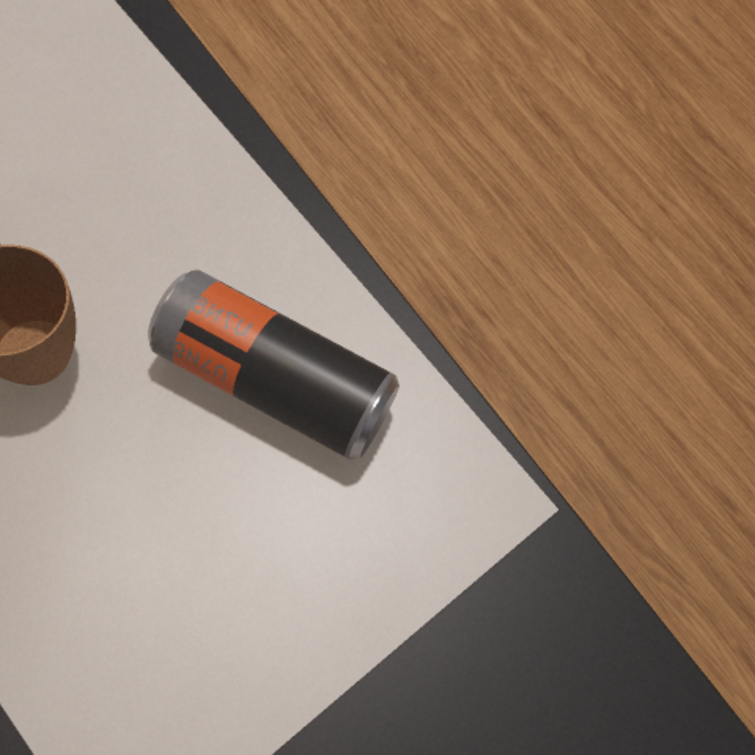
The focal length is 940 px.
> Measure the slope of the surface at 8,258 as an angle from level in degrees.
87
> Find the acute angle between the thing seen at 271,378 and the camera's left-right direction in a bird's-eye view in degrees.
28
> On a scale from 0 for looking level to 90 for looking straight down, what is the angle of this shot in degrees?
67
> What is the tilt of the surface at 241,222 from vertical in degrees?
90
